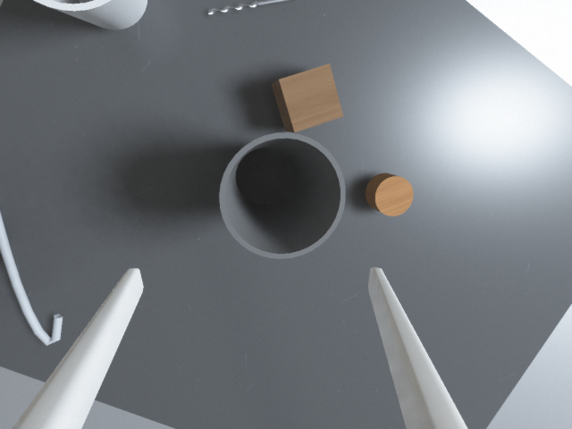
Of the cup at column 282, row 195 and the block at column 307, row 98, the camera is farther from the cup.
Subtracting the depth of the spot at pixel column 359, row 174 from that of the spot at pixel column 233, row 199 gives -62 mm.
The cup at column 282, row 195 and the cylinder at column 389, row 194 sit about 81 mm from each other.
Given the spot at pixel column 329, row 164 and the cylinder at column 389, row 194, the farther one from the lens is the cylinder at column 389, row 194.
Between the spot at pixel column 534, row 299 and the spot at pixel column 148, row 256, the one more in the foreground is the spot at pixel column 148, row 256.
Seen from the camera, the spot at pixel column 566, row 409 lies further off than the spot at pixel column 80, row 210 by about 126 mm.
